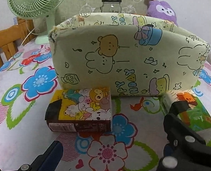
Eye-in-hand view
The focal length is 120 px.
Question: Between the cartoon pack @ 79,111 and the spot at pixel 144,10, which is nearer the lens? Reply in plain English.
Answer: Measured from the camera, the closer of the spot at pixel 144,10 and the cartoon pack @ 79,111 is the cartoon pack @ 79,111.

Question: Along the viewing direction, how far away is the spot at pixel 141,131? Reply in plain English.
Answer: The distance between the lens and the spot at pixel 141,131 is 5.0 inches.

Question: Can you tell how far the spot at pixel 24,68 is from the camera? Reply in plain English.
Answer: The spot at pixel 24,68 lies at roughly 10.0 inches from the camera.

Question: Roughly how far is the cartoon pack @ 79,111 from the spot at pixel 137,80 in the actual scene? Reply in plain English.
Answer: In the real scene, the cartoon pack @ 79,111 and the spot at pixel 137,80 are separated by 3.0 inches, point to point.

